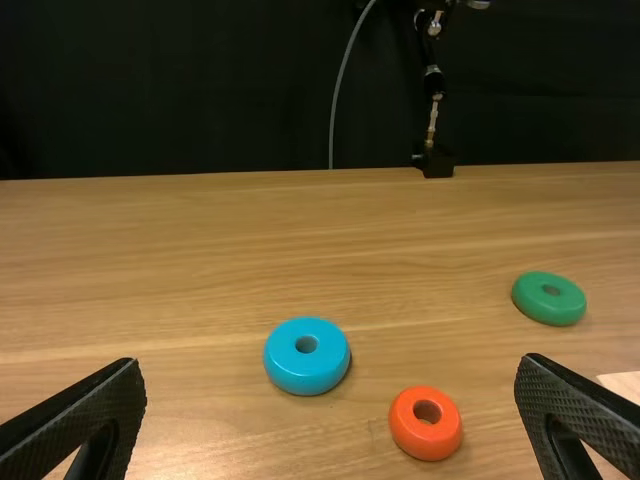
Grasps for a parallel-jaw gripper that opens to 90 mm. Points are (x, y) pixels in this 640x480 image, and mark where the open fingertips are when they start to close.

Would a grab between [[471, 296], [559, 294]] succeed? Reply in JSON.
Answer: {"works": false, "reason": "finger_hits_object"}

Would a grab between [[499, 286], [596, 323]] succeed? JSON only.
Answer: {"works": true}

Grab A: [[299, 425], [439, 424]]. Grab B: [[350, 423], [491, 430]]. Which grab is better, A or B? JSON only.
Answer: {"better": "B", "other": "finger_hits_object"}

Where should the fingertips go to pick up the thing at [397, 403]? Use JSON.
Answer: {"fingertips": [[372, 410], [477, 453]]}

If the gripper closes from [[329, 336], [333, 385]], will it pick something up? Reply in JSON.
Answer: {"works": false, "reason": "too_narrow"}

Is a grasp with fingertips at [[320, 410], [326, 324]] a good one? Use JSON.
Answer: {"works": true}

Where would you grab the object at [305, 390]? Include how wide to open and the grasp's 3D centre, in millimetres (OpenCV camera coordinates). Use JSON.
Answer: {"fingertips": [[250, 361], [363, 361]], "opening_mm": 81, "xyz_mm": [-12, 89, 281]}

